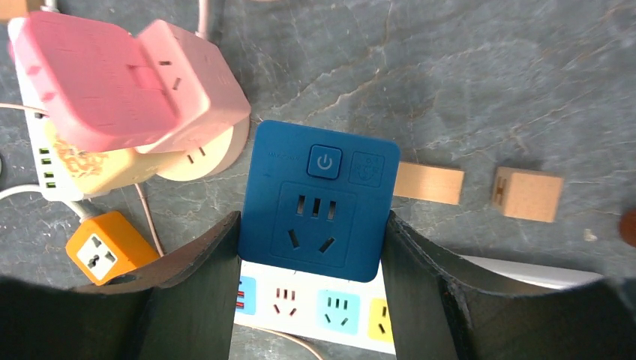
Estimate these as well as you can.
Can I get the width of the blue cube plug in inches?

2.2 in

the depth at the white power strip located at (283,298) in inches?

10.1 in

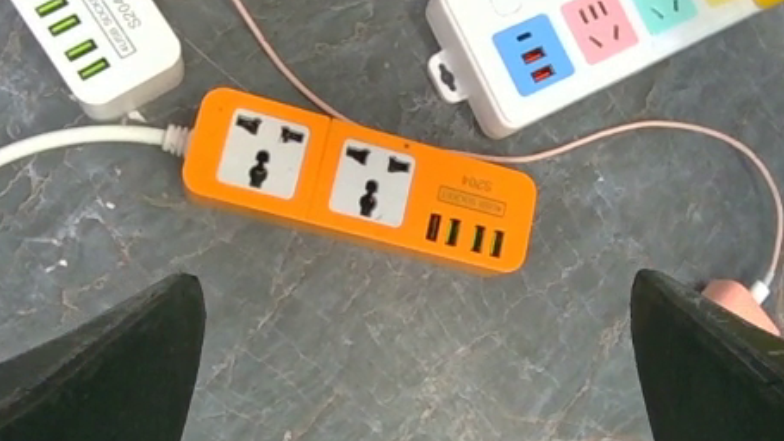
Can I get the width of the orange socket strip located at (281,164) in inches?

1.9 in

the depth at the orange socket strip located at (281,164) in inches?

12.8 in

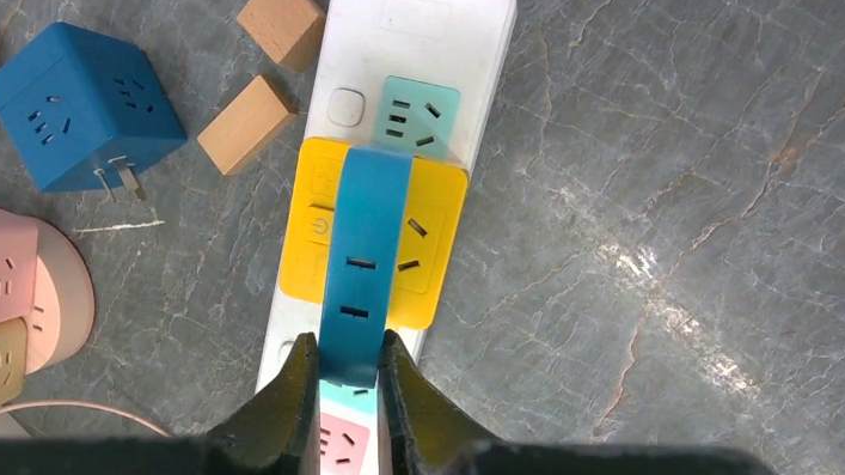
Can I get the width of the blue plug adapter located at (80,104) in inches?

3.1 in

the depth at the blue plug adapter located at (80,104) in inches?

9.4 in

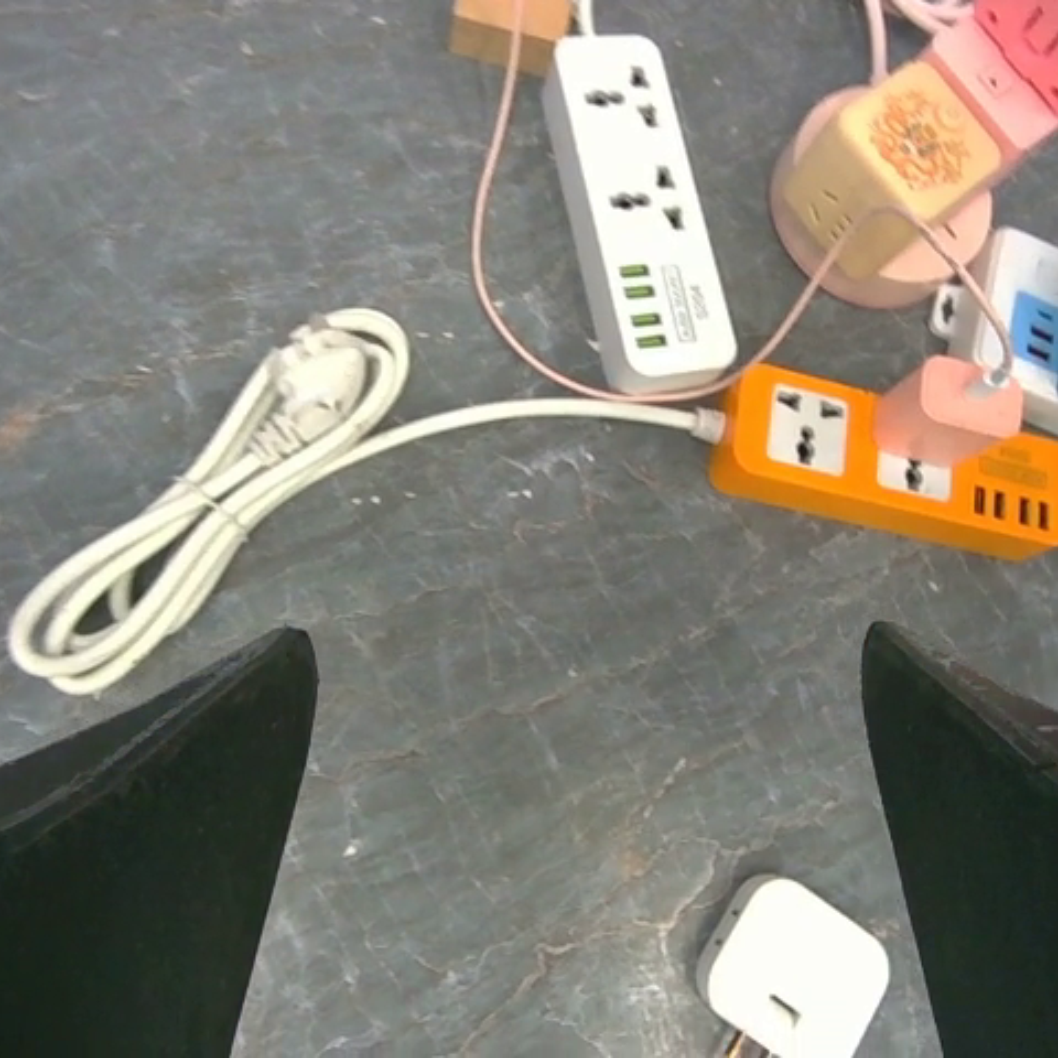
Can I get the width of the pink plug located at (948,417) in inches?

2.1 in

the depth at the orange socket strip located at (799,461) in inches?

15.3 in

